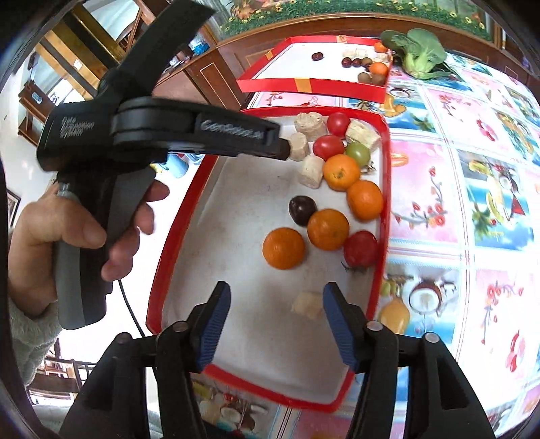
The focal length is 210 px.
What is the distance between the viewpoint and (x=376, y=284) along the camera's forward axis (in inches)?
5.64

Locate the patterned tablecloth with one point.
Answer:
(471,142)

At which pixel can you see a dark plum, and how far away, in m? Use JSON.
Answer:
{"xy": [302, 210], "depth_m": 0.179}

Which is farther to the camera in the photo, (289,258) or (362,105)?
(362,105)

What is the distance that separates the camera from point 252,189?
230 millimetres

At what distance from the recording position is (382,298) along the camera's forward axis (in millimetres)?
155

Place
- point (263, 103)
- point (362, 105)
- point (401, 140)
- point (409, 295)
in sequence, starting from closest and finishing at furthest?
point (409, 295) < point (401, 140) < point (362, 105) < point (263, 103)

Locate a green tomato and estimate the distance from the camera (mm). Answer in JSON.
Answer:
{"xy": [357, 153], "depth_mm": 186}

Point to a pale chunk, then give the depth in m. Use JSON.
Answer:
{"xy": [309, 303], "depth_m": 0.148}

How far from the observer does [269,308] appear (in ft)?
0.584

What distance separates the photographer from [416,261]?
0.155 meters

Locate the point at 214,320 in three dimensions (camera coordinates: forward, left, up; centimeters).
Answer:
(8.7, 2.8, -4.1)

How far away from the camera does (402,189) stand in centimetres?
18.3

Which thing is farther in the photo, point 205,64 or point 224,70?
point 224,70

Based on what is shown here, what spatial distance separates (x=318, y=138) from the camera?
0.197 meters

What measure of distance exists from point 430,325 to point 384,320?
45 millimetres

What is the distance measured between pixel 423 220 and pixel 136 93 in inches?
9.26

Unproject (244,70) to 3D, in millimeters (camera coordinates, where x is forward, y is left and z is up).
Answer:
(1037, 204, 1050)

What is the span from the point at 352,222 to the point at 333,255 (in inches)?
1.42

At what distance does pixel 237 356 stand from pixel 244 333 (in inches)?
1.00

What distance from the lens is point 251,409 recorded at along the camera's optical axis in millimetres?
147
